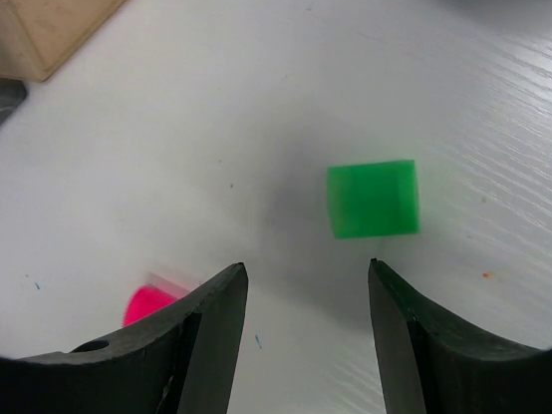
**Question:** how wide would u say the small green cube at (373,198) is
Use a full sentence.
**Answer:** A grasp on the small green cube at (373,198) requires a jaw opening of about 34 millimetres.

